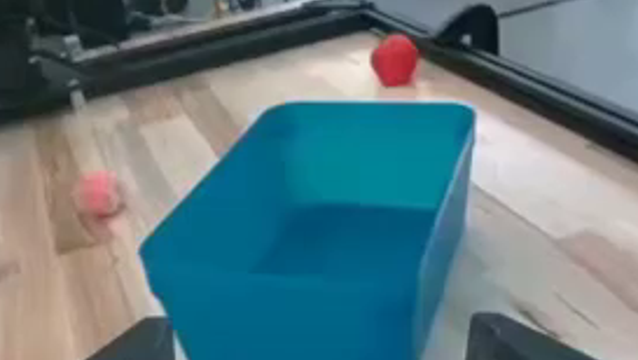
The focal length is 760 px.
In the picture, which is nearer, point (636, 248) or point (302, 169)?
point (636, 248)

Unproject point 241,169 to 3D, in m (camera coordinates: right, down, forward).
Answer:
(-0.045, -0.006, 0.427)

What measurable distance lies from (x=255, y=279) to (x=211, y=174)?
10.3cm

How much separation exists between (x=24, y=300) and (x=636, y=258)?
33.9 centimetres

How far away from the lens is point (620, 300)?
1.243 ft

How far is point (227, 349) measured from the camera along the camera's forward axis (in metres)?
0.340

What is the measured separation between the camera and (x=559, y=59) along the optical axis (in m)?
3.053

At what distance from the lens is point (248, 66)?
75.8 centimetres

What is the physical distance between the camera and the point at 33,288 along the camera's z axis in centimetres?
43.7

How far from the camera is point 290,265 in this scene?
1.425 ft

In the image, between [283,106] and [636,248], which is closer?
[636,248]

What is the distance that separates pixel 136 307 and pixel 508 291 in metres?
0.198

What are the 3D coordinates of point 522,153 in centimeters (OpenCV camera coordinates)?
(13.6, -1.8, 52.9)

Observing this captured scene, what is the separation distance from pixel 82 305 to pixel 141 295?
0.034 meters

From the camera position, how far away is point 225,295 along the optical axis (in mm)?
320

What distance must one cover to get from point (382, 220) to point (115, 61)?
0.424 meters

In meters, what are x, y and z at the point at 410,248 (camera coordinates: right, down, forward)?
(0.051, 0.040, 0.436)

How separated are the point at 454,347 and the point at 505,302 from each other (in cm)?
4.4

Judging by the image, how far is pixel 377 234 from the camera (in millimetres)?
453

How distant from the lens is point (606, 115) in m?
0.530

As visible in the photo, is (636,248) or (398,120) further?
(398,120)
